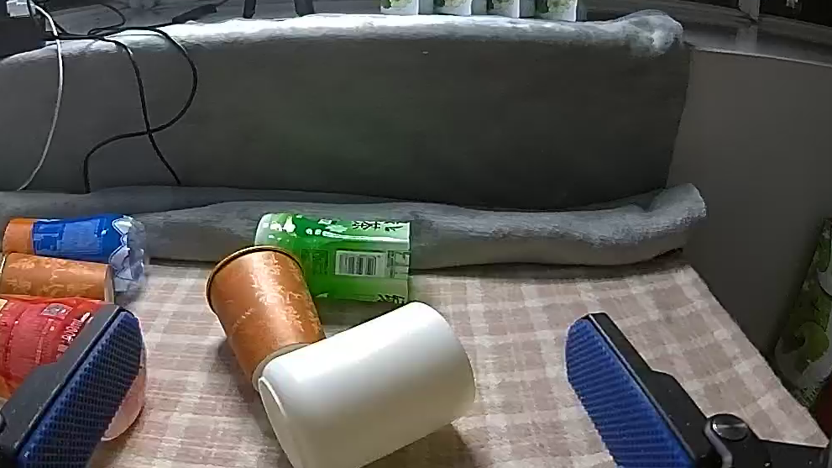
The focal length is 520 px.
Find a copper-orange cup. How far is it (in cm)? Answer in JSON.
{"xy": [259, 297], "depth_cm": 30.5}
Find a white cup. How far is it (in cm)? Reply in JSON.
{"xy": [353, 397], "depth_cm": 22.3}
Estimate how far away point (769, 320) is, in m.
0.503
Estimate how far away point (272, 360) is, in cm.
25.1
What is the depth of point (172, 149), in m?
0.470
